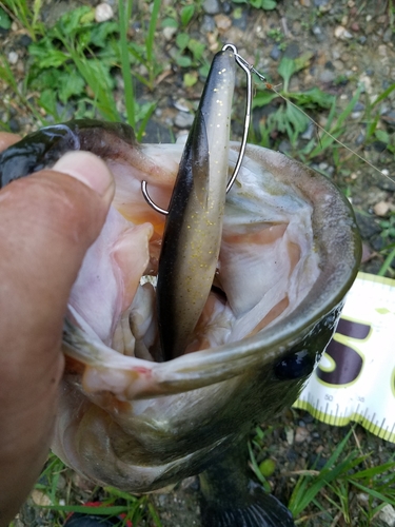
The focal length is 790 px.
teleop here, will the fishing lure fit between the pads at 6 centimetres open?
Yes.
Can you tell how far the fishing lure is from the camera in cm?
I'd say 25.5 centimetres.
